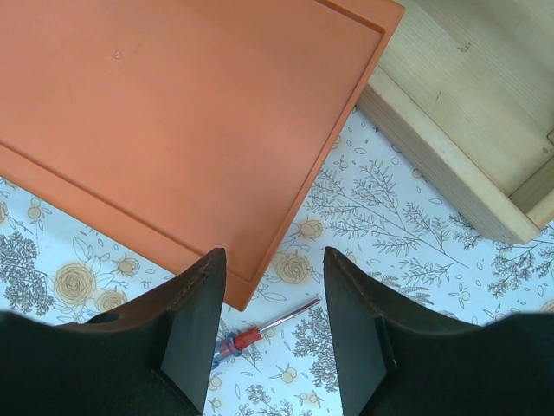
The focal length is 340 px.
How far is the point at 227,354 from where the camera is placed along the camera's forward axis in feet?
0.97

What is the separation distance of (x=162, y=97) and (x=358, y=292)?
0.13 m

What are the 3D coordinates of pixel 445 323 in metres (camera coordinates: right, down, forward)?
(0.036, 0.024, 0.071)

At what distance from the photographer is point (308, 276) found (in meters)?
0.31

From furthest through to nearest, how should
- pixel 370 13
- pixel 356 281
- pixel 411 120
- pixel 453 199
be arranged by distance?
pixel 453 199, pixel 411 120, pixel 370 13, pixel 356 281

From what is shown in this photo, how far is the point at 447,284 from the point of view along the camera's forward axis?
300mm

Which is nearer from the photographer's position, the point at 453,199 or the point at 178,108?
the point at 178,108

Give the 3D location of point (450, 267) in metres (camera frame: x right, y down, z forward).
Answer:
(0.154, 0.049, 0.300)

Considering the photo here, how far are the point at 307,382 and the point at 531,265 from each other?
22.4 centimetres

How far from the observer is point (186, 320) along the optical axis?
8.8 cm

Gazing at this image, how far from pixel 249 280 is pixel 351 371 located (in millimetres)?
78

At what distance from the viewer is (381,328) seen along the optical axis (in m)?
0.07

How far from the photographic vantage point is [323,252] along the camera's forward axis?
0.31 m

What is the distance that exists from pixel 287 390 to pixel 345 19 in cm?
29.4

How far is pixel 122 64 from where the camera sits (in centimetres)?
16.7

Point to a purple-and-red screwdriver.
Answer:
(247, 336)

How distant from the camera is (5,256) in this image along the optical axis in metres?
0.32

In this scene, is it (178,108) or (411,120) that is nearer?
(178,108)
